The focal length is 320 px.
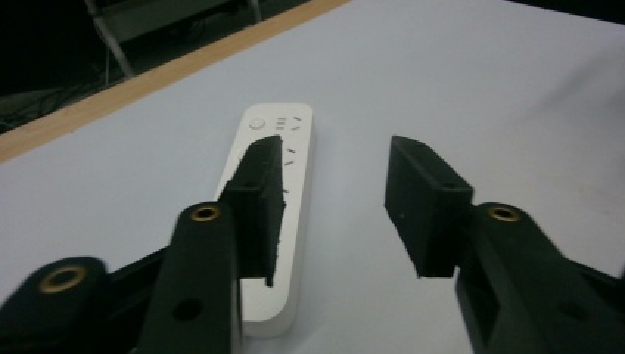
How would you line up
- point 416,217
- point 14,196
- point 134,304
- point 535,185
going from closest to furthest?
1. point 134,304
2. point 416,217
3. point 535,185
4. point 14,196

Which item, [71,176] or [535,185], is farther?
[71,176]

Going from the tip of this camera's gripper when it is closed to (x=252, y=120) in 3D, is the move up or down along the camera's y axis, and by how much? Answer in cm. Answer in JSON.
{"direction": "up", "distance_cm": 4.9}

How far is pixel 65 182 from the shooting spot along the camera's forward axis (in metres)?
0.318

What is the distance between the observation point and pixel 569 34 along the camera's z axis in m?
0.419

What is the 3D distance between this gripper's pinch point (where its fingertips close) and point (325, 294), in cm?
14.0

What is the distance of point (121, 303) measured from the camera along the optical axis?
0.066m

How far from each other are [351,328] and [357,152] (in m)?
0.160

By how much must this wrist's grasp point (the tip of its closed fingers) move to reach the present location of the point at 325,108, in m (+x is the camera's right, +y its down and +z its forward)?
(0.009, -0.073, 0.252)

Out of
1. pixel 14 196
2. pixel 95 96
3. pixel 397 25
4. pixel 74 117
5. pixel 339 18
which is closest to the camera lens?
pixel 14 196

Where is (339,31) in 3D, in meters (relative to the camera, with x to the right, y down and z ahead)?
(0.041, -0.222, 0.487)

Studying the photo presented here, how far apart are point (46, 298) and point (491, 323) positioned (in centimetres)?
8.5

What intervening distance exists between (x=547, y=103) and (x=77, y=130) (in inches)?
20.77

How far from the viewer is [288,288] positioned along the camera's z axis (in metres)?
0.193

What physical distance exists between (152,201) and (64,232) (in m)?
0.076

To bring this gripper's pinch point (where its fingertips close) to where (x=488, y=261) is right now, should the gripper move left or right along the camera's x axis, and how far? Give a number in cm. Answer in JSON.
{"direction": "right", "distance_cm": 3.1}

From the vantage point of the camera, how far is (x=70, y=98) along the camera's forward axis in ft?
5.225

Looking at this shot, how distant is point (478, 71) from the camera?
1.250ft

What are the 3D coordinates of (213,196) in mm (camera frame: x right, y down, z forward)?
(-89, 17, 286)

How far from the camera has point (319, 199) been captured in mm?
274

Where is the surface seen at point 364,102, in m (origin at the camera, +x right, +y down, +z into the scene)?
(0.059, -0.084, 0.360)

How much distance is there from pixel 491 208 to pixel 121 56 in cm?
185.5

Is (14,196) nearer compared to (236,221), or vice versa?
(236,221)

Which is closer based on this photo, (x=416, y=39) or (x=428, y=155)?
(x=428, y=155)

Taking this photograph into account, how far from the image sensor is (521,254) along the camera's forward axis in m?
0.062

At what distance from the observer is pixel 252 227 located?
81 mm
